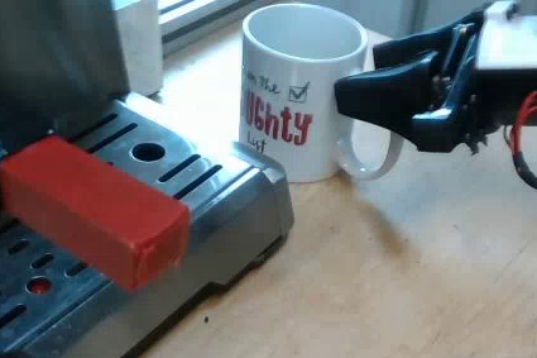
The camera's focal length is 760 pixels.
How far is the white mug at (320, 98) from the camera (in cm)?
51.5
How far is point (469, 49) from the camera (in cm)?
43.2
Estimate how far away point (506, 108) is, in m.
0.418
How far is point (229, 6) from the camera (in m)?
0.695
